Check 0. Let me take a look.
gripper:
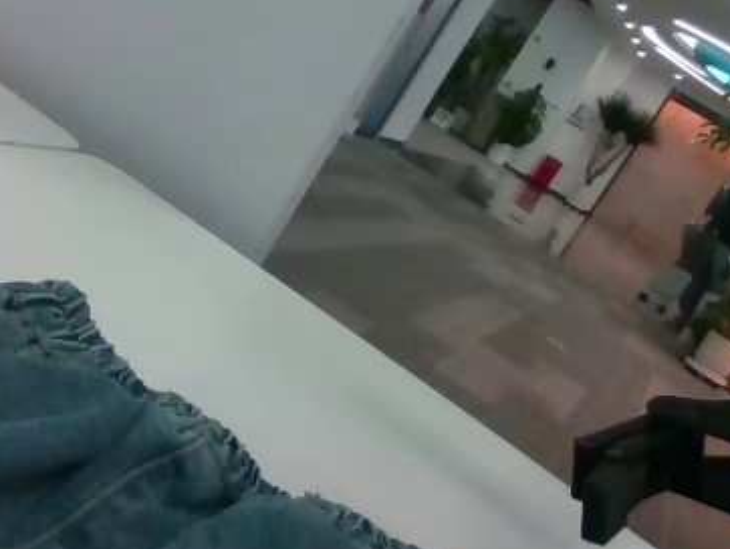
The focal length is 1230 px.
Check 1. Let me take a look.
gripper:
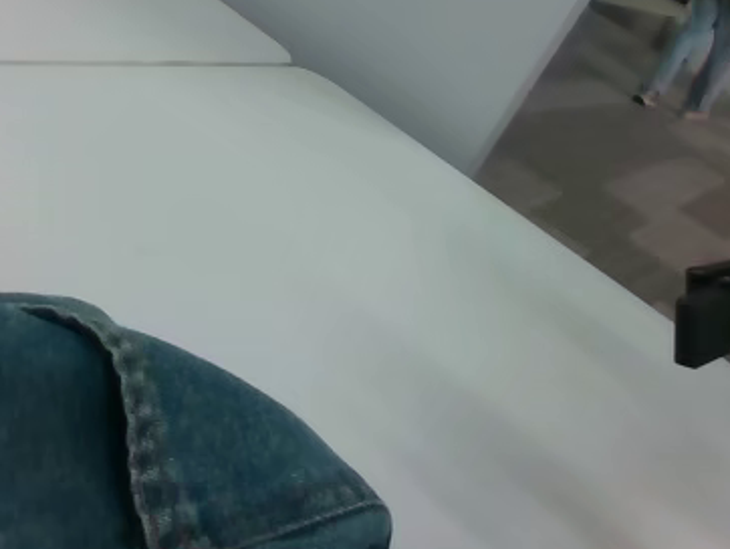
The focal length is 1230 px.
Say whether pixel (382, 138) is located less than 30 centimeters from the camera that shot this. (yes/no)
No
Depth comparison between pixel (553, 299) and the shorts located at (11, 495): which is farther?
pixel (553, 299)
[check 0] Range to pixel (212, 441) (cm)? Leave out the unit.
44.8
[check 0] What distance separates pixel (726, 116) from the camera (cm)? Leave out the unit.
580.9
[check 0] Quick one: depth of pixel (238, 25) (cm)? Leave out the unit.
91.2
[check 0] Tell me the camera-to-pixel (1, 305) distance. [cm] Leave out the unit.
46.2
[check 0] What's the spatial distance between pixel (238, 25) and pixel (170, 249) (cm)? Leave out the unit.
23.9
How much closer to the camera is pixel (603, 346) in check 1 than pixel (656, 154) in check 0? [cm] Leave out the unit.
513.6
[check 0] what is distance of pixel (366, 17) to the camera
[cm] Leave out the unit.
90.6
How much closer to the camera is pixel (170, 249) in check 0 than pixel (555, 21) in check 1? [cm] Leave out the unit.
13.4
